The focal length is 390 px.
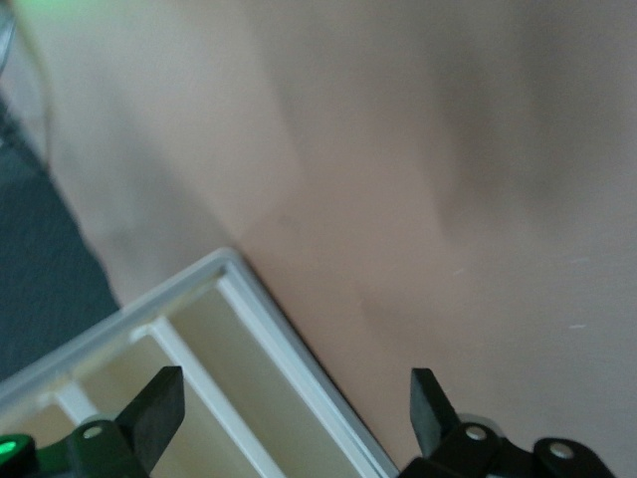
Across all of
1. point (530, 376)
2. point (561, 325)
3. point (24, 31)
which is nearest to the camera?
point (561, 325)

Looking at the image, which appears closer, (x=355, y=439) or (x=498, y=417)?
(x=498, y=417)

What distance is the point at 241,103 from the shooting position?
0.250 m

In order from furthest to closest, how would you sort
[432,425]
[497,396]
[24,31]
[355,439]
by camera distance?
[24,31], [355,439], [497,396], [432,425]

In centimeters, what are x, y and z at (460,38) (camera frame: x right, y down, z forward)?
(5.6, -8.3, 15.5)

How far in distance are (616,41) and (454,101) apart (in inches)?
2.25

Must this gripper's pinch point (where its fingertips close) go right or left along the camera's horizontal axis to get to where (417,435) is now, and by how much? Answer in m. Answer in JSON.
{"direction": "right", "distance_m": 0.045}

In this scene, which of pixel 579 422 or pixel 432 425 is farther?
pixel 579 422

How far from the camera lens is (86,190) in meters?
0.509

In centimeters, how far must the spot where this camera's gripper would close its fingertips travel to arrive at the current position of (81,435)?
8.3

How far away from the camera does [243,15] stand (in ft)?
0.712

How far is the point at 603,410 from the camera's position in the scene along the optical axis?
19.1cm

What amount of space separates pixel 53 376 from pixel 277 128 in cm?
20.5

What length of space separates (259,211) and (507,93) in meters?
0.188

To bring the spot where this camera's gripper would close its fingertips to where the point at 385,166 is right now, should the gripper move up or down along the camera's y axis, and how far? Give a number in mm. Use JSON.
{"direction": "up", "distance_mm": 103}

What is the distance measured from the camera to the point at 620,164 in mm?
142

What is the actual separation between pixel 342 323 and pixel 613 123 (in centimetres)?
20.6

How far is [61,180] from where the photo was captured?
55.4 cm

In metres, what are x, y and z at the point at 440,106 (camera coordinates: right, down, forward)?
(0.053, -0.062, 0.172)

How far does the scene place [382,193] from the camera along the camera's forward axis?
0.215 meters

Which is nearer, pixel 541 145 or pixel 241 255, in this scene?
pixel 541 145

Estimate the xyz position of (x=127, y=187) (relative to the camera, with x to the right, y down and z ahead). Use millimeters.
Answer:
(-212, -61, 420)

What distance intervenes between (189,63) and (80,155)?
28.5cm

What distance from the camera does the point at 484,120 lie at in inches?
6.46

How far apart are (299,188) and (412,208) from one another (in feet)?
0.266

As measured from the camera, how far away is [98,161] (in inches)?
17.29

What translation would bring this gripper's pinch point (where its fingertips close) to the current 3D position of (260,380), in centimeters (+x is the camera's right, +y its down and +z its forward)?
(-4.1, 5.2, 15.5)
